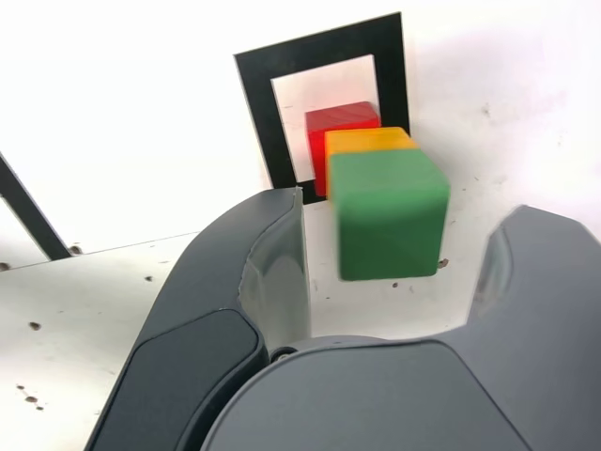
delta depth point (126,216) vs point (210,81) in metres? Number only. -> 0.049
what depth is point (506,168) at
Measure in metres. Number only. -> 0.252
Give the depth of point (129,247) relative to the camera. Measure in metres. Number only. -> 0.283
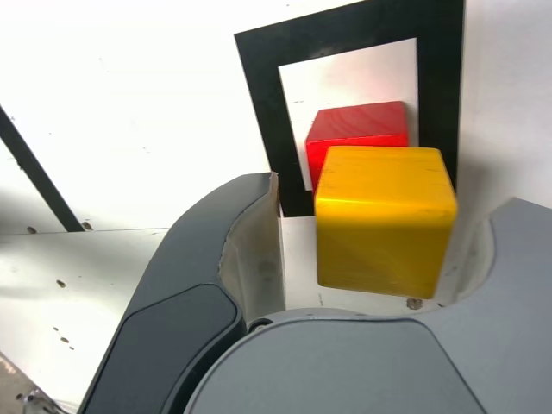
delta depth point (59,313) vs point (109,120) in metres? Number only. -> 0.160
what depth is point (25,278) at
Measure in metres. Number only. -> 0.339
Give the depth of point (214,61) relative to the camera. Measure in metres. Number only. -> 0.168
